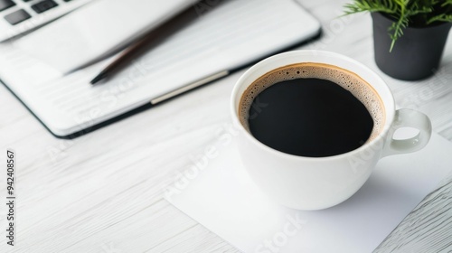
Question: depth check: the black pen @ 146,43 vs the cup handle @ 411,142, which is farther
Answer: the black pen

Question: How far does the cup rim @ 324,53 extend at its longest in millimetres? Roughly is fine.
Answer: 88 mm

Question: How far should the jaws open to grab the cup handle @ 411,142 in millimetres? Roughly is fine.
Answer: 22 mm

Question: I'd like to know the width of the white coffee cup @ 329,169. [millimetres] Roughly is fine.
Answer: 84 mm

Question: Grasp planning: width of the black pen @ 146,43 in millimetres? Roughly is fine.
Answer: 9 mm

